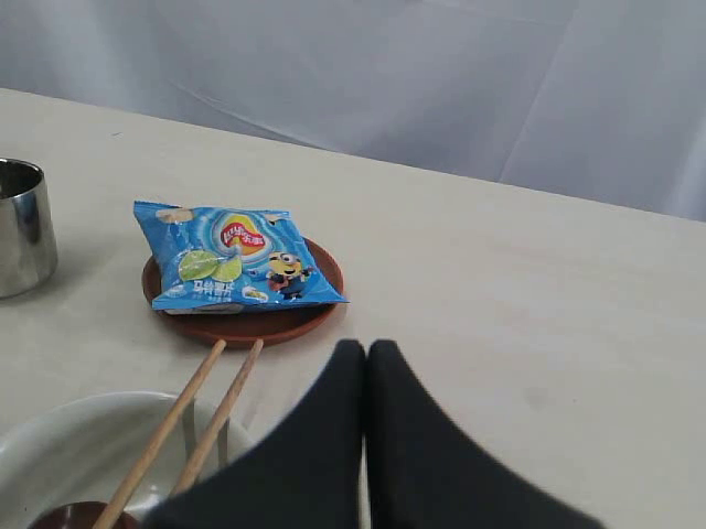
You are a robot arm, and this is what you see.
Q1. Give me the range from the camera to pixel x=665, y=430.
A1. About 379 mm.

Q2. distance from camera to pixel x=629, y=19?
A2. About 719 mm.

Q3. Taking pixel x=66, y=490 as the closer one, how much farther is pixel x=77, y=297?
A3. About 131 mm.

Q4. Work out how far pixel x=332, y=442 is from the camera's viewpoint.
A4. About 75 mm.

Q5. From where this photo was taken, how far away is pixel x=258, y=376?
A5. About 364 mm.

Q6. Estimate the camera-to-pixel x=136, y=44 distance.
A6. About 883 mm.

